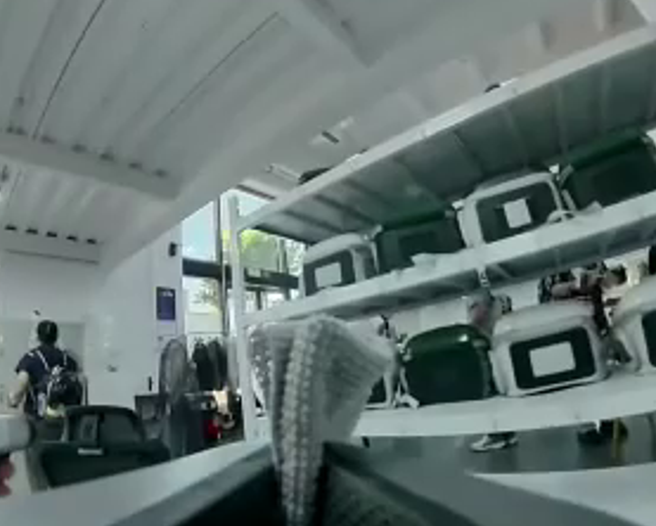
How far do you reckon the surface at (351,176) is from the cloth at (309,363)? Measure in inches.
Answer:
My estimate is 47.9in.
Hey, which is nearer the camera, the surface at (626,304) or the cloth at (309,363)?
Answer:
The closer one is the cloth at (309,363).
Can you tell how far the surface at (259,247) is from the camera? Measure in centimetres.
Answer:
About 598.5cm.
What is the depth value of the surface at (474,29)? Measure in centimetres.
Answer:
The depth is 159.7cm.
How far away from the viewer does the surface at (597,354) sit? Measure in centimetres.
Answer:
89.0cm or so.
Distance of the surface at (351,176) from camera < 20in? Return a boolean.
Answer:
false
